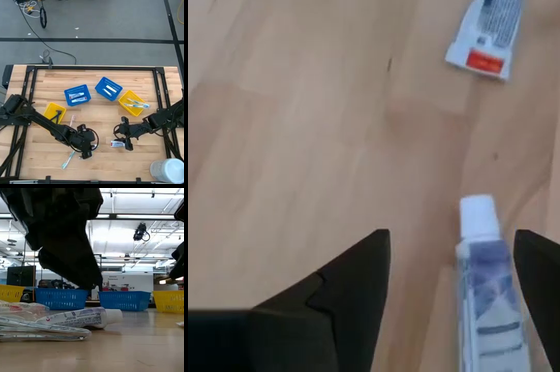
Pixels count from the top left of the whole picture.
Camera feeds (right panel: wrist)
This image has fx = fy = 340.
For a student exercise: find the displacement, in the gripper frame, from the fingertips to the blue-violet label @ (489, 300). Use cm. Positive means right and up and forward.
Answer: [1.6, -3.1, 1.3]
